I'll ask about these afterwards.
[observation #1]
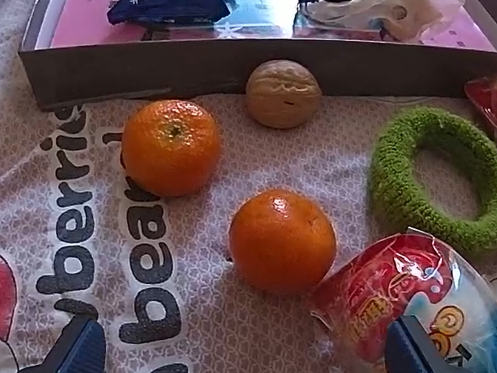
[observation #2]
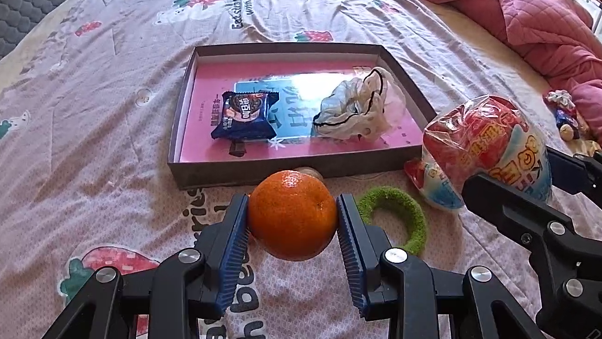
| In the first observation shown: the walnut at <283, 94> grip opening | 3 centimeters |
